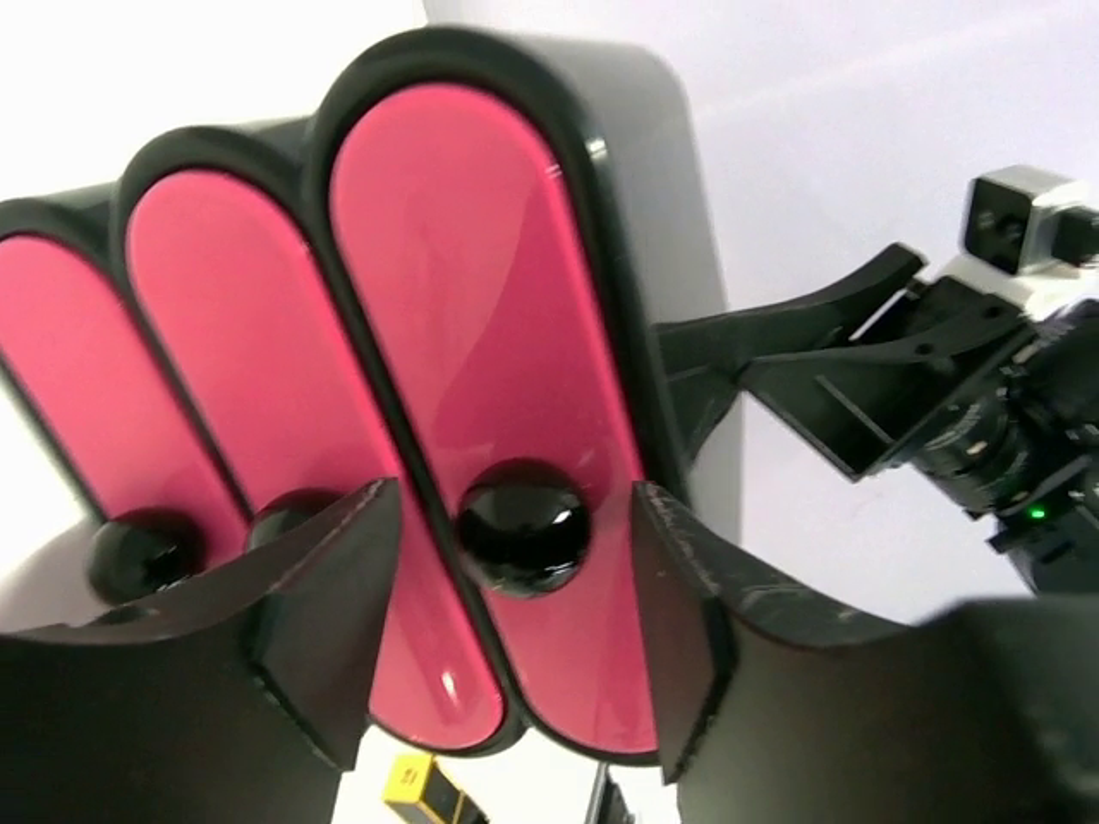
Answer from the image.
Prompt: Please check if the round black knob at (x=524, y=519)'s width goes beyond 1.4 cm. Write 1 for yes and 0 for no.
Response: 1

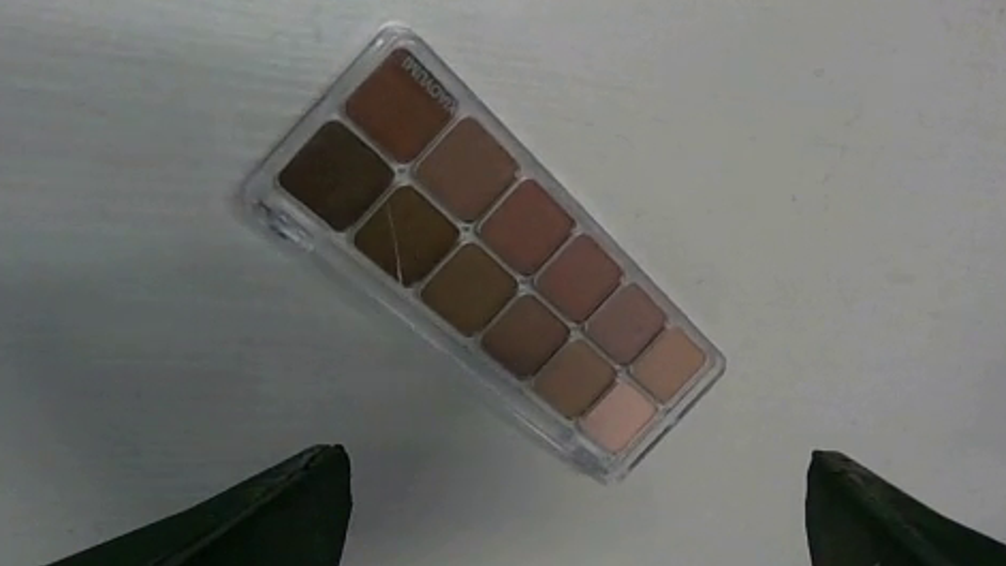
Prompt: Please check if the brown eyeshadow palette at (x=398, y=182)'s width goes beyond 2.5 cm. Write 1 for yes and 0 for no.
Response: 1

